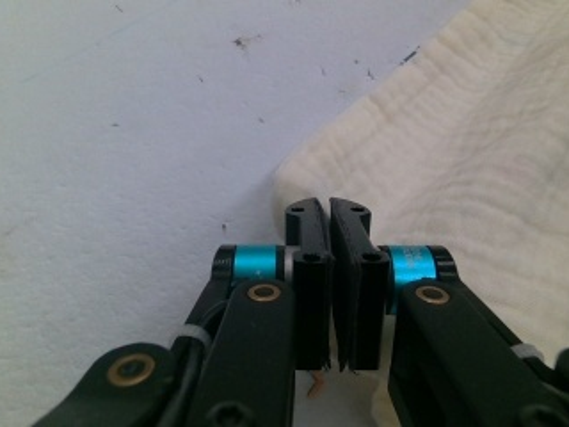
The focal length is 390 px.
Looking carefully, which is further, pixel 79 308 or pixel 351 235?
pixel 79 308

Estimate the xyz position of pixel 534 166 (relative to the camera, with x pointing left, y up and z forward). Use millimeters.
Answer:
(-91, 17, 140)

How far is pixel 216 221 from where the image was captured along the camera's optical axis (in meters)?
0.133

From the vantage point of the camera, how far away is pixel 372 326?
0.078 metres

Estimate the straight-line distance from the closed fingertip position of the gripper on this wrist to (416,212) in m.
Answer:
0.034

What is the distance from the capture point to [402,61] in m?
0.175

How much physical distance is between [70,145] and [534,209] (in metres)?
0.166

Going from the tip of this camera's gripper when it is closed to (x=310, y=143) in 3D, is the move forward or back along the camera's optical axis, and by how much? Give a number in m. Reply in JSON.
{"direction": "forward", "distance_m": 0.027}

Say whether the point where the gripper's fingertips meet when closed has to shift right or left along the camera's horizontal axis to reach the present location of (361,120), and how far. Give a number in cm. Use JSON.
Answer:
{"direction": "right", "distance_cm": 2.1}

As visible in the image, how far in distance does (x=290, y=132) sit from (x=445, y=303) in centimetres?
10.0

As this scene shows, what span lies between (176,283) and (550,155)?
0.470 feet

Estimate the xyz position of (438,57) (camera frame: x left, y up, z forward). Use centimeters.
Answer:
(-7.2, 7.2, 17.8)

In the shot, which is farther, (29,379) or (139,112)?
(139,112)

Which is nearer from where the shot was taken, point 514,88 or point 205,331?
point 205,331

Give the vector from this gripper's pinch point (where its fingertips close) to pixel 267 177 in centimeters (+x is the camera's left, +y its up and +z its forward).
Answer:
(1.6, 2.1, 2.9)

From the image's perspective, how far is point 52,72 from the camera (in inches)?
6.11

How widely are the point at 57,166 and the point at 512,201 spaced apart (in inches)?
6.23

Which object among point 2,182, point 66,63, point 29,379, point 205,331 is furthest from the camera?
point 66,63

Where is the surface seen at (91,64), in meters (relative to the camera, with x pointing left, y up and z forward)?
(0.080, 0.061, 0.159)

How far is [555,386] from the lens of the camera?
0.056m

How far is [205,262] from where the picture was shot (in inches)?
4.95

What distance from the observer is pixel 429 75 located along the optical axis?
6.82 inches

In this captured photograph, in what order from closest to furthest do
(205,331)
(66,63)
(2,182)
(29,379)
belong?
(205,331) → (29,379) → (2,182) → (66,63)

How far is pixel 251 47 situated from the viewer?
17.1 centimetres

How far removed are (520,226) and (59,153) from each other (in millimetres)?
161

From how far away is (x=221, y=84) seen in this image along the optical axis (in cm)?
16.0

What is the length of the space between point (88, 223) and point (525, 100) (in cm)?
18.0
